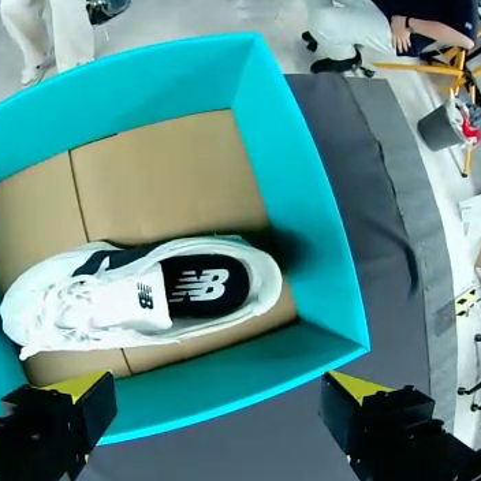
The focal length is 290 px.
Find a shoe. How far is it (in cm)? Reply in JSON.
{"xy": [99, 295], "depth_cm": 21.8}
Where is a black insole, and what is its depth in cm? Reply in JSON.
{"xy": [205, 283], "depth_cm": 27.8}
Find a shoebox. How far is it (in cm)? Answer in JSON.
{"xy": [160, 142], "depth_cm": 31.2}
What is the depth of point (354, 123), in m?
0.357
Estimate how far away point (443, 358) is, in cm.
39.1
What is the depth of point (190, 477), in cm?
32.7
